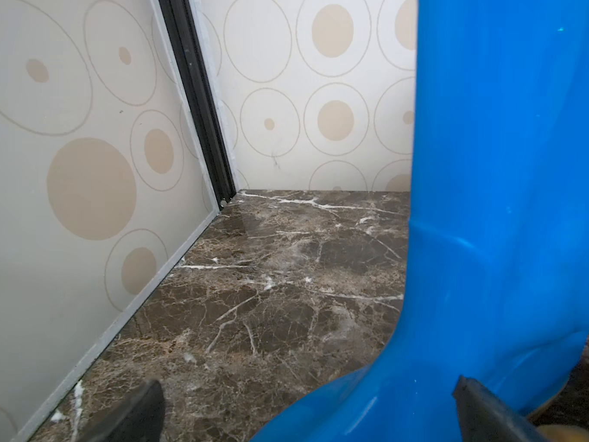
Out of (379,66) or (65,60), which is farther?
(379,66)

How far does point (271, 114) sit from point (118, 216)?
0.268 meters

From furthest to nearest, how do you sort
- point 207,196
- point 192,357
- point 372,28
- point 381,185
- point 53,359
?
1. point 207,196
2. point 381,185
3. point 372,28
4. point 53,359
5. point 192,357

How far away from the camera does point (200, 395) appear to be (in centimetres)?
22.7

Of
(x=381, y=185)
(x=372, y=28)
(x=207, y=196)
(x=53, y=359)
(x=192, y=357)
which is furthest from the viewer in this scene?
(x=207, y=196)

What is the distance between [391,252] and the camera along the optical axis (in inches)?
13.16

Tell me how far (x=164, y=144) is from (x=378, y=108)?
1.059 ft

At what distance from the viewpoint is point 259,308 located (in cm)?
29.1

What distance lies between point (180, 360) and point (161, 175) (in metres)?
0.266

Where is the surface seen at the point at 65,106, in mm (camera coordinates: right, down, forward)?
(-228, -107, 305)

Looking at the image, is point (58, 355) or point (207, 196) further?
point (207, 196)

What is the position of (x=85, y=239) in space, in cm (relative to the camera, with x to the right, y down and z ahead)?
(-22.6, 1.9, 32.5)

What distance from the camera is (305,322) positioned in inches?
10.62

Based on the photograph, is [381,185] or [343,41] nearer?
[343,41]

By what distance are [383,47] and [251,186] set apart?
12.07 inches

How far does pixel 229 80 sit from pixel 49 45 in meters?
0.232

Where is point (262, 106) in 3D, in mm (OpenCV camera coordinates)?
(-52, -175, 484)

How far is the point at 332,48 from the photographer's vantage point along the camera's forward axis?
1.368ft

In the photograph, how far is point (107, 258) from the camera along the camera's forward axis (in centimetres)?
35.1

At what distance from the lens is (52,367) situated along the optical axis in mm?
294

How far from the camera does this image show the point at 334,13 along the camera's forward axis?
396mm

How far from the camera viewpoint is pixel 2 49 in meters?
0.256

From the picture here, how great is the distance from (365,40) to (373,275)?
0.303m
